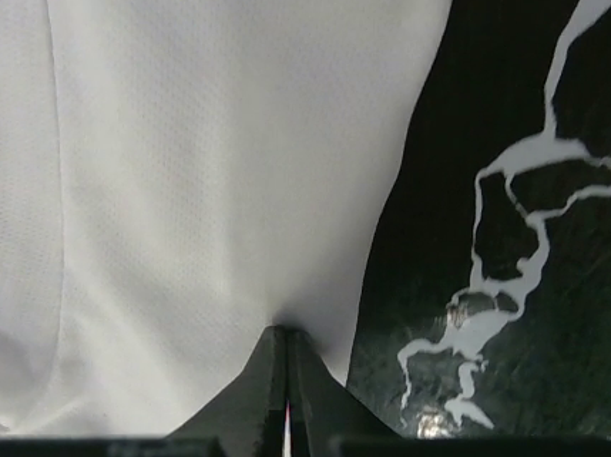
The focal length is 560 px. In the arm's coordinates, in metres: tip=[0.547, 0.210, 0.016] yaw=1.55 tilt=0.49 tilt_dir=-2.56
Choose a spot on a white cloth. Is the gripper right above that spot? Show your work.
White cloth: at (118, 135)
Where the gripper would land: (288, 338)
Gap right in the picture ~ -0.037 m
Gap up in the picture ~ 0.054 m
Picture right, in the arm's axes = (cos(yaw), sin(yaw)) = (cos(1.55), sin(1.55)) = (0.021, 1.000)
Picture up, in the arm's axes = (-sin(yaw), cos(yaw)) = (-1.000, 0.021)
Move = gap right * picture right + gap up * picture up = -0.037 * (0.021, 1.000) + 0.054 * (-1.000, 0.021) = (-0.055, -0.036) m
New position = tip + move = (0.547, 0.210) + (-0.055, -0.036) = (0.492, 0.174) m
Distance to move = sqrt((-0.055)**2 + (-0.036)**2) = 0.066 m
Lined up (within 0.02 m)? 0.066 >= 0.02, so no
